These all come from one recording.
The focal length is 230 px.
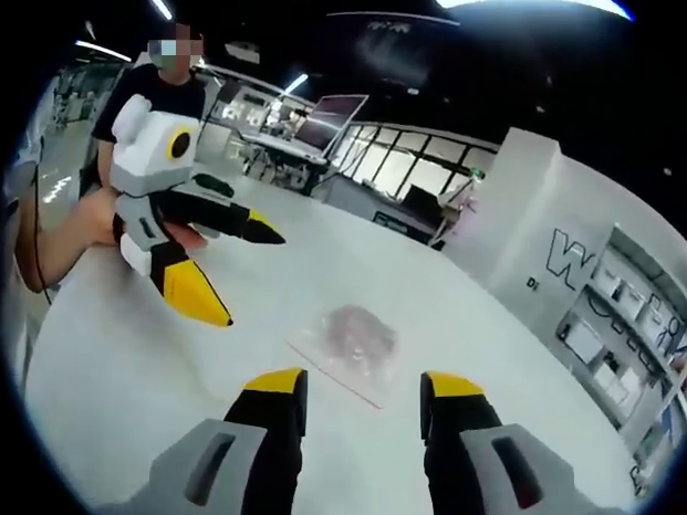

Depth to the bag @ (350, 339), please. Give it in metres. 0.21
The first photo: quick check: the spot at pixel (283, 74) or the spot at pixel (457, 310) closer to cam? spot at pixel (457, 310)
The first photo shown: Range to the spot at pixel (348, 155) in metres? 5.26
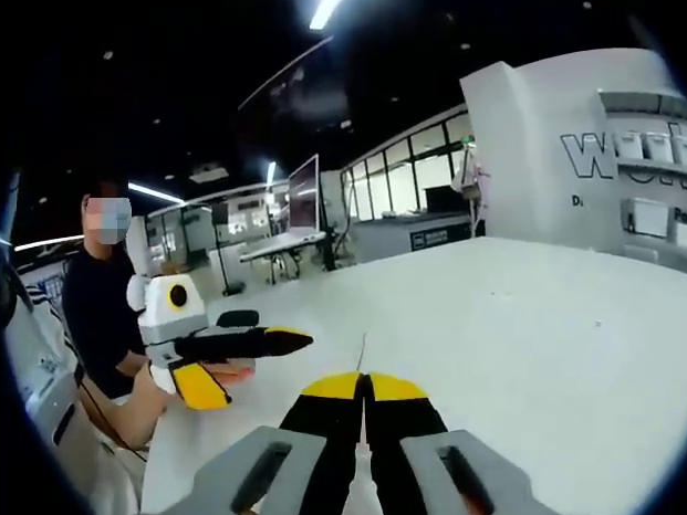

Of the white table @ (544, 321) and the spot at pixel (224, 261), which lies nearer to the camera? white table @ (544, 321)
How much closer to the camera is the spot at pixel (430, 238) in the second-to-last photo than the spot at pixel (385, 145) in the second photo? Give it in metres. 2.04
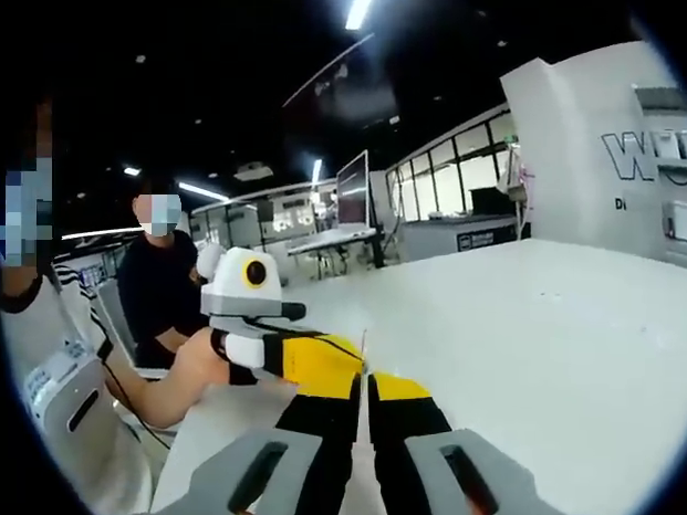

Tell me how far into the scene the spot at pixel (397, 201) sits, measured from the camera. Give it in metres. 5.32
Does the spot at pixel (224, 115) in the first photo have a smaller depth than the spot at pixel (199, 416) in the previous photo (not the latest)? nope
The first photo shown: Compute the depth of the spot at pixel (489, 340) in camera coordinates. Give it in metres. 0.41
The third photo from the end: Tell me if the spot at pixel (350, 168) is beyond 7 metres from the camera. nope
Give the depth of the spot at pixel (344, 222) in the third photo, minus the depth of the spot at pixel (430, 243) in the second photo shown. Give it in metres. -1.55
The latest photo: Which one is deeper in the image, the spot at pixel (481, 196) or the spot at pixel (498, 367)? spot at pixel (481, 196)
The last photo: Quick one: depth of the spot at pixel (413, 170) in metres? 5.21
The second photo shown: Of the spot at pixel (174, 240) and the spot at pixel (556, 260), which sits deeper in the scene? spot at pixel (174, 240)
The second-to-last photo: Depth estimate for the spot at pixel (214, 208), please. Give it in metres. 3.21
